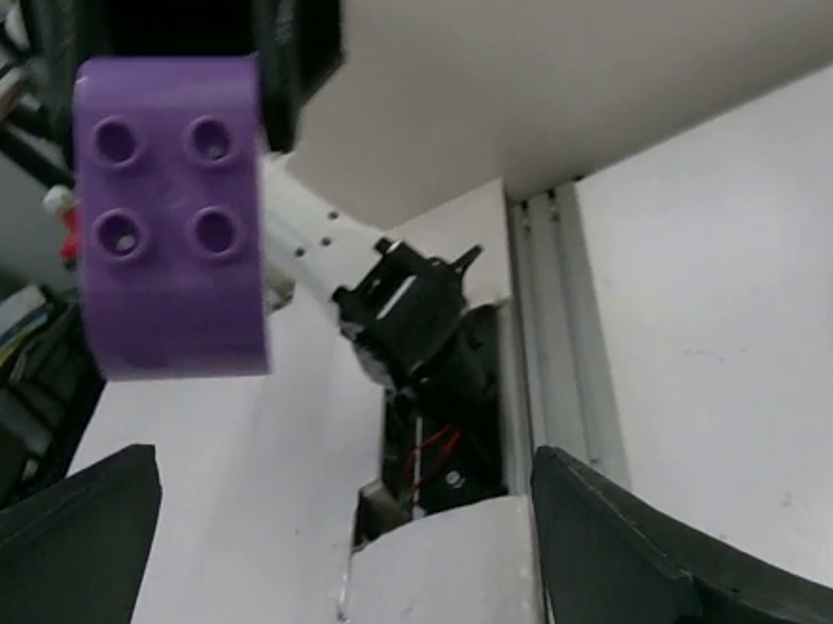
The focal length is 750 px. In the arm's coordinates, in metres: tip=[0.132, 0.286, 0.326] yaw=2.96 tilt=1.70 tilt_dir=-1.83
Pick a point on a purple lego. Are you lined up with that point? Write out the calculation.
Purple lego: at (163, 125)
Spot straight below the gripper: below the image
Offset right in the image ≈ 0.002 m
Offset up in the image ≈ 0.029 m
Image right, in the arm's axes = (cos(yaw), sin(yaw)) = (cos(2.96), sin(2.96)) = (-0.984, 0.181)
Image up, in the arm's axes = (-sin(yaw), cos(yaw)) = (-0.181, -0.984)
Move = offset right * image right + offset up * image up = 0.002 * (-0.984, 0.181) + 0.029 * (-0.181, -0.984) = (-0.007, -0.028) m
Goal = tip + move = (0.132, 0.286) + (-0.007, -0.028) = (0.125, 0.258) m
Distance to move = sqrt((-0.007)^2 + (-0.028)^2) = 0.029 m
Lined up (within 0.02 m)? 0.029 >= 0.02, so no
